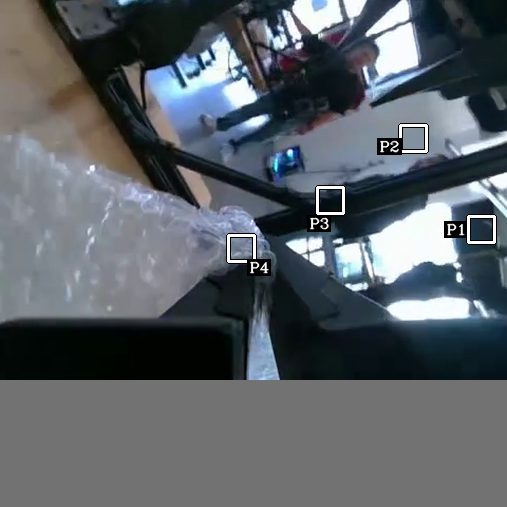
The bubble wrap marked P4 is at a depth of 0.09 metres.
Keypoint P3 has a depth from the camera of 0.55 metres.
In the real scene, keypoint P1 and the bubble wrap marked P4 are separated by 5.18 metres, point to point.
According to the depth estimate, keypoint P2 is 4.20 metres from the camera.
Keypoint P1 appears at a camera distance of 4.41 metres.
